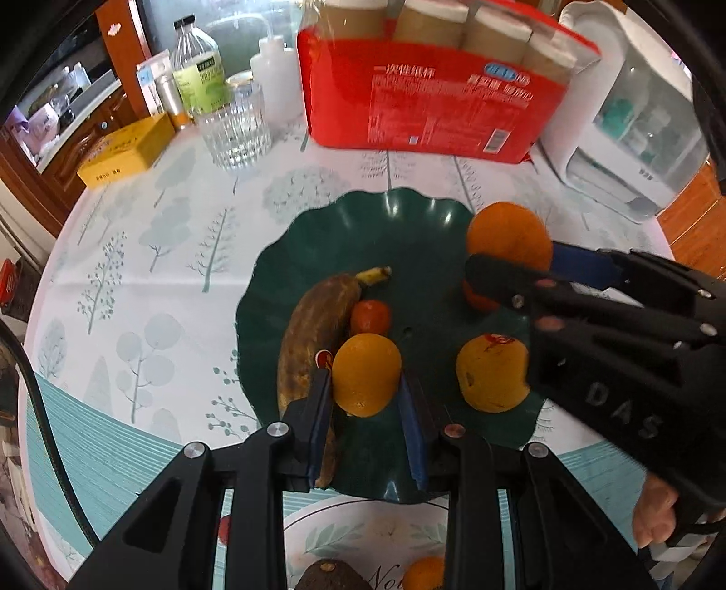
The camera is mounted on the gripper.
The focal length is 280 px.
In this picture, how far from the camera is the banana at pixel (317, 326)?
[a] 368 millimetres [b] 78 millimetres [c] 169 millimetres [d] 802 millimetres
c
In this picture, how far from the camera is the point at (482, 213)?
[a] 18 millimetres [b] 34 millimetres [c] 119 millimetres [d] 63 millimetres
c
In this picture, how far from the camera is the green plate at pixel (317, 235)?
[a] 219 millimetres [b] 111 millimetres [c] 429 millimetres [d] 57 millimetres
a
